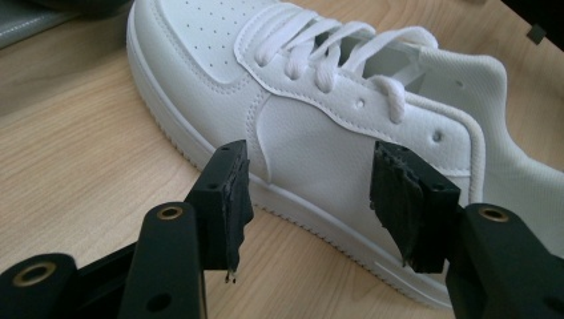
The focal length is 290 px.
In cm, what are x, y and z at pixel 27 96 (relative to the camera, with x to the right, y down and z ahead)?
(-14.1, -3.5, 15.9)

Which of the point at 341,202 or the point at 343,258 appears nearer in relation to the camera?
the point at 341,202

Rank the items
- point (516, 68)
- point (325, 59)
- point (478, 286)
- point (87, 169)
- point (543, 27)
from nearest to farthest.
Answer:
point (478, 286)
point (325, 59)
point (87, 169)
point (516, 68)
point (543, 27)

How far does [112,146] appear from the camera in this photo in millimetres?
162

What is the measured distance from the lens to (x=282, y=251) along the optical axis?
168 millimetres

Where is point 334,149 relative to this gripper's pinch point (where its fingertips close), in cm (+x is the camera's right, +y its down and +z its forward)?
(1.4, -0.6, 1.8)

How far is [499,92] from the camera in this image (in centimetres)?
12.8

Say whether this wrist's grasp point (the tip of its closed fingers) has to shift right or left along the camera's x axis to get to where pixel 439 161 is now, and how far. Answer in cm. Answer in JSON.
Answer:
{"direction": "right", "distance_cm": 4.2}

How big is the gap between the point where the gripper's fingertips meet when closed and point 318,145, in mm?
23

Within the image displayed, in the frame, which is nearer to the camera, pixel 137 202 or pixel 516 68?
pixel 137 202

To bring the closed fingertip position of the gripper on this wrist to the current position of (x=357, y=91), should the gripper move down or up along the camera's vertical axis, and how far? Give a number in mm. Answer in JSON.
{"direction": "up", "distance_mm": 31}

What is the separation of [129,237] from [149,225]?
0.100 metres

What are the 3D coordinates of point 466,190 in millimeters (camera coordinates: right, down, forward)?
(61, 10, 95)

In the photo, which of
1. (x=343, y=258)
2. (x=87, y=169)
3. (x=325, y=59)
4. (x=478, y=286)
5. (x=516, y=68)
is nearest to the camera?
(x=478, y=286)

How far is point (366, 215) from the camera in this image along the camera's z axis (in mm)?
131

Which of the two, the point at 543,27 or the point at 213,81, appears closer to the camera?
the point at 213,81

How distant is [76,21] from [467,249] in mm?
241

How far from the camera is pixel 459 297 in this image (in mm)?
71

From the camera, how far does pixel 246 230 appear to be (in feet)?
0.546

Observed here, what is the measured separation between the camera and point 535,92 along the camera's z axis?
13.30 inches

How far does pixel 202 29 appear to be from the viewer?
0.144 meters

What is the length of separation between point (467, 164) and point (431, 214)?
36 mm

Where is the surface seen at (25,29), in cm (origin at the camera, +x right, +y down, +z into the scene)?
(-15.0, -7.6, 16.8)

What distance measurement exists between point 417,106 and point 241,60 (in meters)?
0.080

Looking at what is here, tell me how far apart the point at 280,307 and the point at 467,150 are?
0.119 meters

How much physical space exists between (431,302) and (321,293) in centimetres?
6.6

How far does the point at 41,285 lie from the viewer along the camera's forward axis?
1.99 inches
